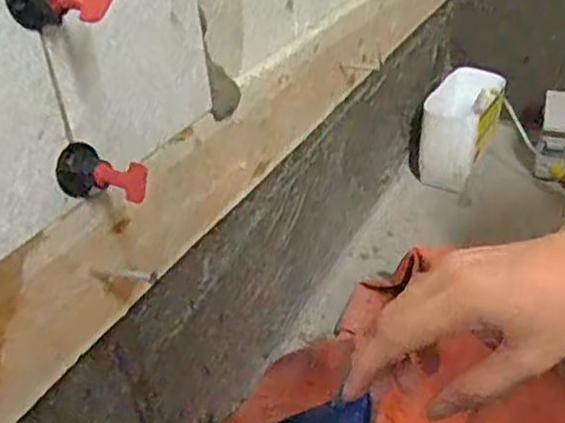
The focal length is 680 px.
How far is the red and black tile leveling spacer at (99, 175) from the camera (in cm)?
40.0
